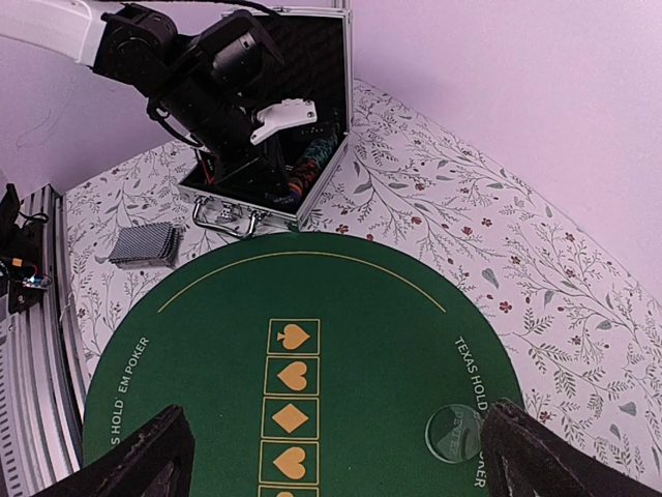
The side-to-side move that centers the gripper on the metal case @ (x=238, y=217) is 13.3 cm left.
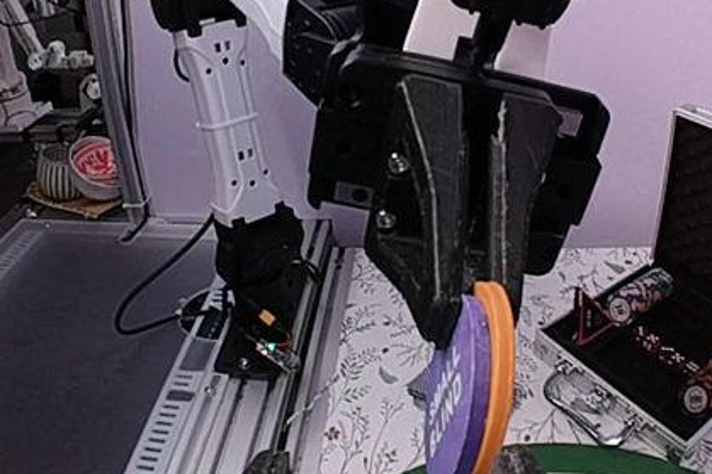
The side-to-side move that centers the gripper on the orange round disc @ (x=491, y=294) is 2.2 cm right.
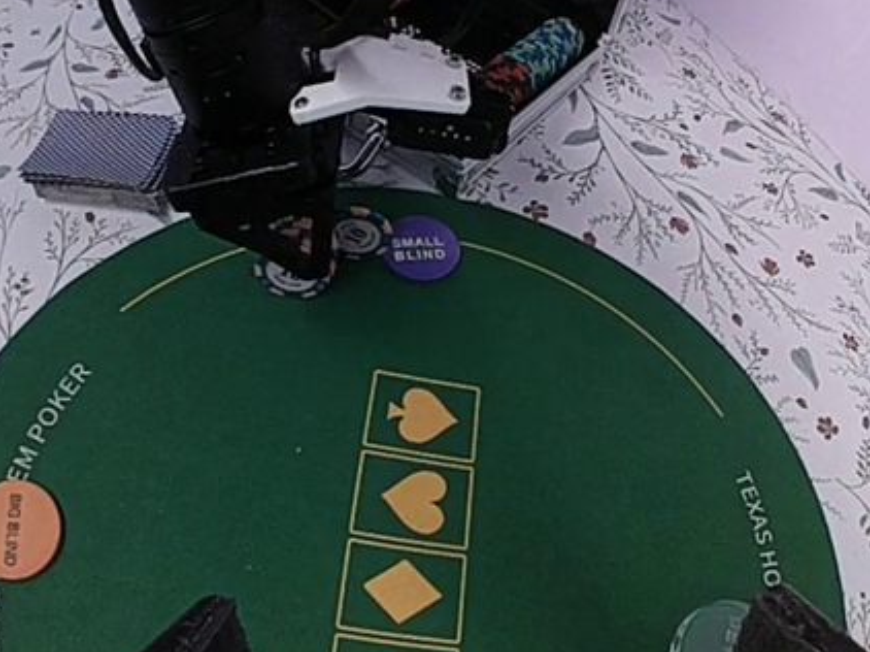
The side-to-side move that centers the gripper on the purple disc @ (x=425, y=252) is 3.4 cm left.
